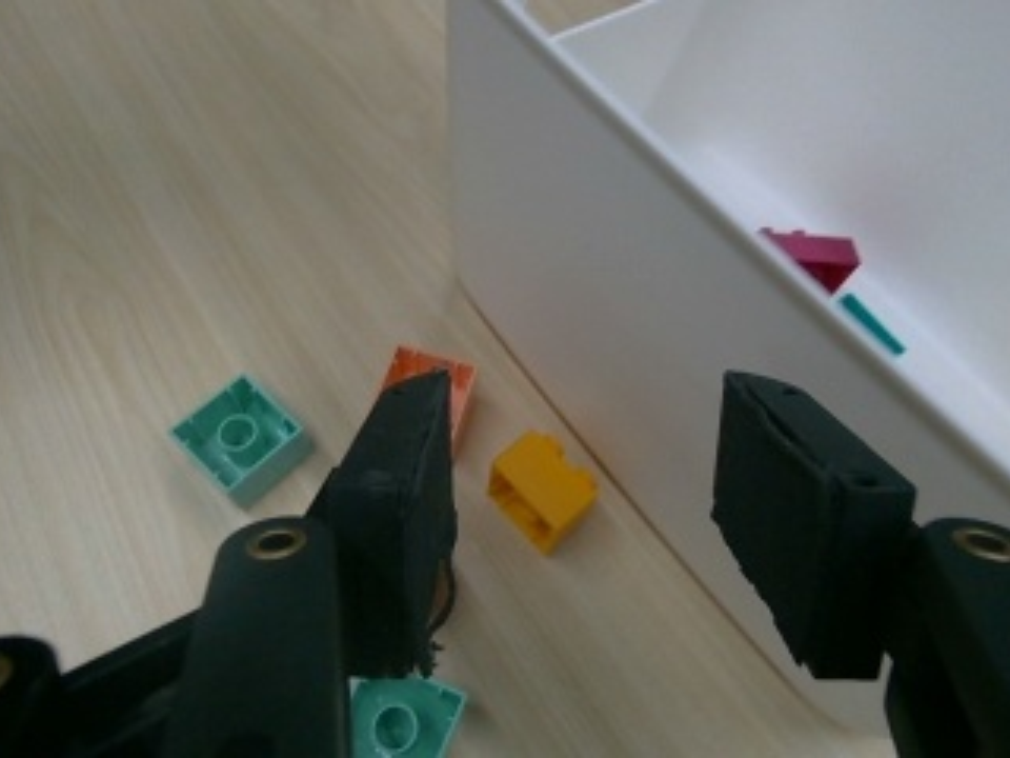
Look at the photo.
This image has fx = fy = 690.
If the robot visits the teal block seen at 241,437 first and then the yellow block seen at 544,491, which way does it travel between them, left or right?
right

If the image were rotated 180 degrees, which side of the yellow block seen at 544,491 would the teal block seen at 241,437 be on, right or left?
right

